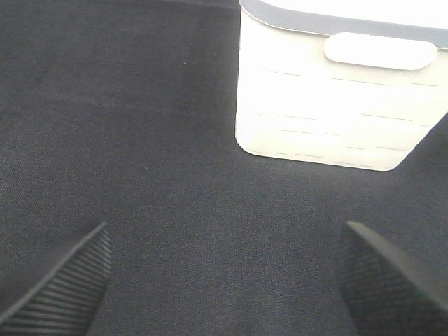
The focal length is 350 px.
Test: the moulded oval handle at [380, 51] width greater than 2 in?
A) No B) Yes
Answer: A
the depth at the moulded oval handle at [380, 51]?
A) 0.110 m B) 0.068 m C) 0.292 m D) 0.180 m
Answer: C
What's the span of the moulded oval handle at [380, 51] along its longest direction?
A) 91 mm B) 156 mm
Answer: A
